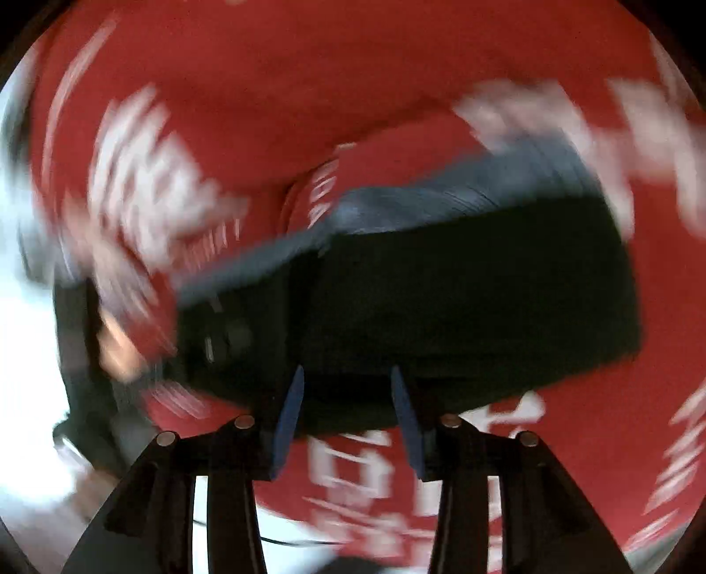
- Estimate the distance from the camera to the spot at pixel (559, 434). I need it in centimetres.
- About 12.4 cm
- How far does the spot at pixel (319, 154) lie from the point of view of this shot, in centimetres?
- About 30.7 cm
- What is the depth value of the spot at pixel (572, 257), in centimetres?
- About 13.4 cm
- Order the spot at pixel (321, 204) and the spot at pixel (377, 175) by distance to the camera: which is closest?
- The spot at pixel (377, 175)
- Depth of the spot at pixel (409, 91) from the viewer, in centimetres?
- About 20.7 cm
- At what distance from the camera does the spot at pixel (195, 156) appear, in centimetres?
- About 27.8 cm
- Measure the straight-line distance from the spot at pixel (572, 257) to the spot at pixel (559, 434). I need it in centimetres.
- About 11.9 cm
